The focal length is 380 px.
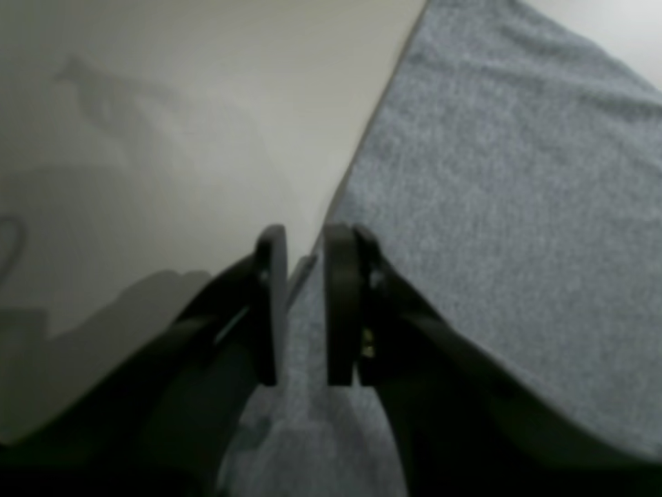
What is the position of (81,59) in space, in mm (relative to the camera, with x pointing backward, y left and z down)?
(-193, 134, -101)

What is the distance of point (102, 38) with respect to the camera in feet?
0.647

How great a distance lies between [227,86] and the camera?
0.213 metres

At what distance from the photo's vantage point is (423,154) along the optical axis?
0.231m

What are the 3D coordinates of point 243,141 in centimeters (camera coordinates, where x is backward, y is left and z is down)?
(-21.4, 5.0, -6.2)

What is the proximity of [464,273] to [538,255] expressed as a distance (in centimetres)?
5.2

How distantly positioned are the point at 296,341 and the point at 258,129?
0.122 m

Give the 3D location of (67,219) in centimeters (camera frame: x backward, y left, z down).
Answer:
(-18.9, 13.8, -1.5)

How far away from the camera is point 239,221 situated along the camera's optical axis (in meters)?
0.209

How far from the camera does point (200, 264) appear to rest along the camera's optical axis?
0.202m

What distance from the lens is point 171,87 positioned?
0.673ft

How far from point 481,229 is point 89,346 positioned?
23.0 centimetres

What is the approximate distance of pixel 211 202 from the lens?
207 millimetres

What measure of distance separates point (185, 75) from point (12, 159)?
0.325 feet

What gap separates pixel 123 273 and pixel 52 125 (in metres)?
0.086

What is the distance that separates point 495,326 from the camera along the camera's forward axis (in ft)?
0.748

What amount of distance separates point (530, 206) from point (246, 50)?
0.648 ft

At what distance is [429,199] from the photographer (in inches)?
9.03
